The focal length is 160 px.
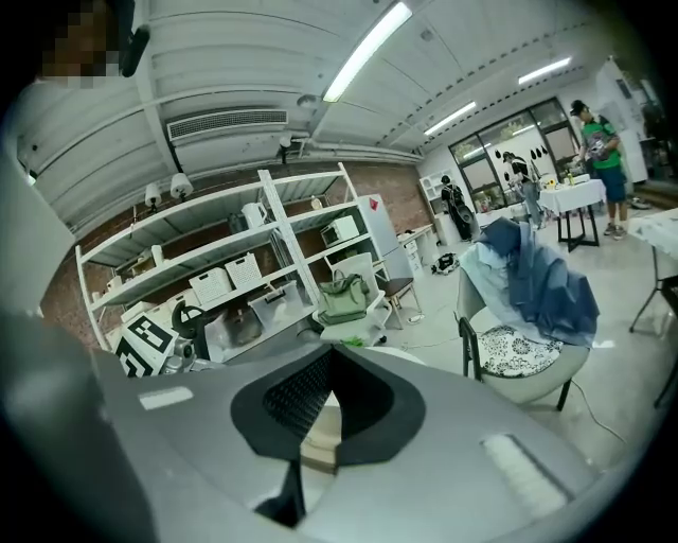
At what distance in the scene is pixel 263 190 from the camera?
1436mm

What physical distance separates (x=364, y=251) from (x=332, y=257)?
441 mm

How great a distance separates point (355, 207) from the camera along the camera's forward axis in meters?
1.913

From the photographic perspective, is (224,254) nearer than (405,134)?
Yes

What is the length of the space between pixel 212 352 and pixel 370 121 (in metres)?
3.728

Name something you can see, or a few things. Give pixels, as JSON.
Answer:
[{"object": "case", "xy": [319, 431]}]

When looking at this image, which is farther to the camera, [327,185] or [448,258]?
[448,258]

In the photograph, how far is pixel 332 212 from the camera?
5.749 feet

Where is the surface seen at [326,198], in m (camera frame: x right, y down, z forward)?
(-0.163, -1.074, 2.388)

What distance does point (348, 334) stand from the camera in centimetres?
104.9

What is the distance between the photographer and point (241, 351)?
3.470ft

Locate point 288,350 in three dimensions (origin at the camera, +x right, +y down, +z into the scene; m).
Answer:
(-0.542, 0.926, 1.636)

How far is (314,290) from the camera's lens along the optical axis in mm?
1457

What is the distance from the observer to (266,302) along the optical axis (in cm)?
119.3

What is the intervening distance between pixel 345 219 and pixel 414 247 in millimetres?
1378

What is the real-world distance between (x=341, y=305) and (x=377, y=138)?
3.552 metres

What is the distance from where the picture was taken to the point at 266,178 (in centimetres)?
134.7

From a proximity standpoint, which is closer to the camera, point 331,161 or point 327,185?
point 327,185
